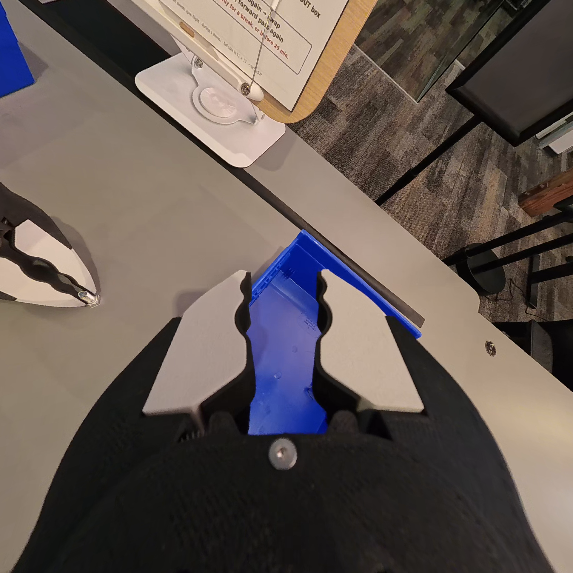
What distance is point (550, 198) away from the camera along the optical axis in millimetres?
2058

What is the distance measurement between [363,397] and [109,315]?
32.8 centimetres

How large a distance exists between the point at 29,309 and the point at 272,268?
0.274 meters

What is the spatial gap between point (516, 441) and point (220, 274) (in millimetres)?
681

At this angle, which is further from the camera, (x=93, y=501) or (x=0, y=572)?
(x=0, y=572)

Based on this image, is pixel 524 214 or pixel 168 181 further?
pixel 524 214

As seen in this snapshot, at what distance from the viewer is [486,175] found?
2.177 meters

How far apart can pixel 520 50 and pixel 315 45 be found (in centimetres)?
53.4

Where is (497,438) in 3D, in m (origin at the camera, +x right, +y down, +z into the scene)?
(0.422, 0.305, 0.482)

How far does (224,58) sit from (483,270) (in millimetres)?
1949

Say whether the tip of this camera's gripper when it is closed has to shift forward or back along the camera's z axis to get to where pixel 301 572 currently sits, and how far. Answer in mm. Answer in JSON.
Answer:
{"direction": "back", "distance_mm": 108}

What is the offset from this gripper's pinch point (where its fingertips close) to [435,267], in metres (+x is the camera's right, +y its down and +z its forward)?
(0.324, -0.034, 0.376)

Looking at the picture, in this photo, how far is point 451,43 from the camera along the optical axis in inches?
111.56

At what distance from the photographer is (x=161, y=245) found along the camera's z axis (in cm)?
33.6

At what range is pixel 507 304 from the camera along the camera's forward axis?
1739 millimetres

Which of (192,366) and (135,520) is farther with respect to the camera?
(192,366)

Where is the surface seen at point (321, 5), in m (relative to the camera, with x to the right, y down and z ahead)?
(0.034, -0.273, 0.233)

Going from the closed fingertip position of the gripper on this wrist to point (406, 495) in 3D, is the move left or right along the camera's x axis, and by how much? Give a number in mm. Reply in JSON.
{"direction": "right", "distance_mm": 23}

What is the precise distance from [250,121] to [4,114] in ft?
1.105

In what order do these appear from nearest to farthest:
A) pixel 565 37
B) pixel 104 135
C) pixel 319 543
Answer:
pixel 319 543
pixel 104 135
pixel 565 37

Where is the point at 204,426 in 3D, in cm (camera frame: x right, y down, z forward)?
(-2.2, 3.8, 6.5)

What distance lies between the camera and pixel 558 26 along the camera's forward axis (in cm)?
43.5

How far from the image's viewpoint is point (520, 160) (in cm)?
251.7

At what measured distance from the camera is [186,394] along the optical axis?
0.066 meters

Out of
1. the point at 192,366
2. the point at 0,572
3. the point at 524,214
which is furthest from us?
the point at 524,214

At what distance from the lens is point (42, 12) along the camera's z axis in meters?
0.369

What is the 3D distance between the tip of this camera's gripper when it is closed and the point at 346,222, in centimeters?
36.4
